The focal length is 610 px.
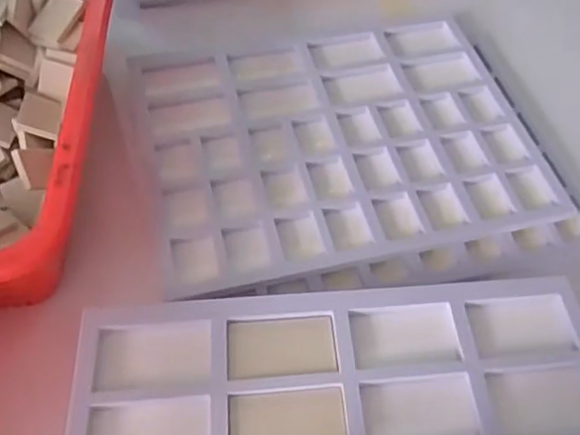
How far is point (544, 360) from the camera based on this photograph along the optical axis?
0.498 meters

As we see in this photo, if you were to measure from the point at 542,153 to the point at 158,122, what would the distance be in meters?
0.431

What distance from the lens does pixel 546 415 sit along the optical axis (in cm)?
46.8

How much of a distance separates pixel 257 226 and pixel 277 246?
32 millimetres

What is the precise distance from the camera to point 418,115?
697 mm

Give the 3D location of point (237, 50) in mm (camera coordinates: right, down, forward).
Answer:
(-65, -207, 756)

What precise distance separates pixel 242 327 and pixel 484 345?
0.679ft

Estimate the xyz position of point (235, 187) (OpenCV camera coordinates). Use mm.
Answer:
(-56, -32, 635)

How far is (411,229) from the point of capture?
1.996ft

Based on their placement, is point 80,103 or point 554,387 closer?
point 554,387

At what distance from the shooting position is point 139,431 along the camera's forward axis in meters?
0.458

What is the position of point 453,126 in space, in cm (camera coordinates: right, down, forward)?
(18.8, -10.5, 68.7)

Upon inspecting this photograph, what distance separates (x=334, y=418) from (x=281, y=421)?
41 millimetres

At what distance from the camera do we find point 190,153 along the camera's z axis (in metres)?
0.658

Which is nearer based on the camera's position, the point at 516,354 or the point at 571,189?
the point at 516,354

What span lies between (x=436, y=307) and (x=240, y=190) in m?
0.235

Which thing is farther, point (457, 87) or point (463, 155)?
point (457, 87)

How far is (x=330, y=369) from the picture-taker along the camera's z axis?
0.490 metres

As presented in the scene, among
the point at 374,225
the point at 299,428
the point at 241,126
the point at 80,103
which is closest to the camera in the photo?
the point at 299,428

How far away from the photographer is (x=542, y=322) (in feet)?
1.695

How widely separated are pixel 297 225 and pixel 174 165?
0.496ft

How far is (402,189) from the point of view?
633 millimetres

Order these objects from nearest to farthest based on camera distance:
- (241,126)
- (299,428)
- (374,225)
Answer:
(299,428), (374,225), (241,126)
